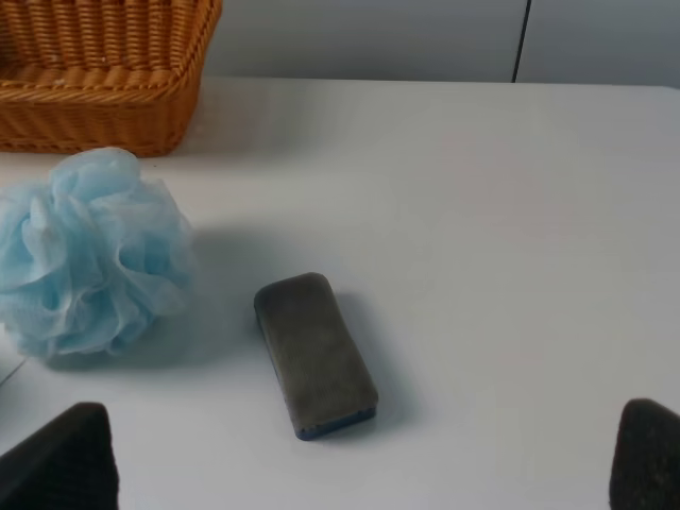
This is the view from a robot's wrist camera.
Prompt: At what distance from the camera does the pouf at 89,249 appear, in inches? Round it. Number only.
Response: 15

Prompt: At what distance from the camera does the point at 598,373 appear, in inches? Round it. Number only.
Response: 16

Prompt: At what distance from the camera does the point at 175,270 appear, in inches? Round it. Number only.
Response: 16

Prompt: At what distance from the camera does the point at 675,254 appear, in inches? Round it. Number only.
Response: 19

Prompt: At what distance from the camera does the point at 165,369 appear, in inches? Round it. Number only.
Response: 16

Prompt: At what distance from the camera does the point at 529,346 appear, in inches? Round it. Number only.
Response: 17

